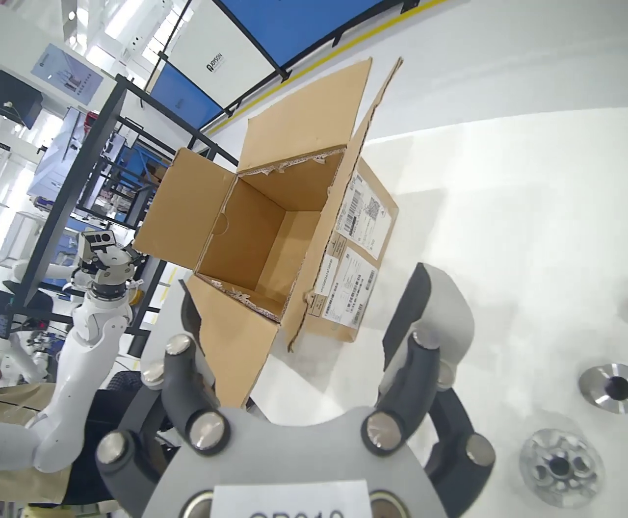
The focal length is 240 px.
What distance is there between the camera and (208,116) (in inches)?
144.05

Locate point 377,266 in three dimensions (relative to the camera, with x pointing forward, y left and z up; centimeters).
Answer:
(37.4, -11.6, -0.9)

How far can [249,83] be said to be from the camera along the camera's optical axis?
9.719ft

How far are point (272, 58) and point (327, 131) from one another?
9.902 ft

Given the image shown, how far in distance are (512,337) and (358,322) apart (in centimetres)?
19.0

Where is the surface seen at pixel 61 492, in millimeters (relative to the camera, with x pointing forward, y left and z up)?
(516, 586, -556)

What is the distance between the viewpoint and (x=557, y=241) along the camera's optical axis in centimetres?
24.1

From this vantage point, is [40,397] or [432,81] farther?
[432,81]

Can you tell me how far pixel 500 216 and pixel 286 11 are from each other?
2.783 meters

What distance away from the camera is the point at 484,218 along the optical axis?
29.9cm

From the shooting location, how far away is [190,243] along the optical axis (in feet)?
1.593

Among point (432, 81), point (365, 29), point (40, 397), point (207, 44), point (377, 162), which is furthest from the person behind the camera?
point (207, 44)

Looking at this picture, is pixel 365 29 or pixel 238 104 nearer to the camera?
pixel 365 29

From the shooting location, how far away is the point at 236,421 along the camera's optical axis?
0.201ft

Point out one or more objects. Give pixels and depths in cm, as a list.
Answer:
- box [254, 230]: 56.0 cm

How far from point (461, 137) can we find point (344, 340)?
0.364 m

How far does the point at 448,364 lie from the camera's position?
3.12 inches

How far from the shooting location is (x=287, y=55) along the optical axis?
2403mm
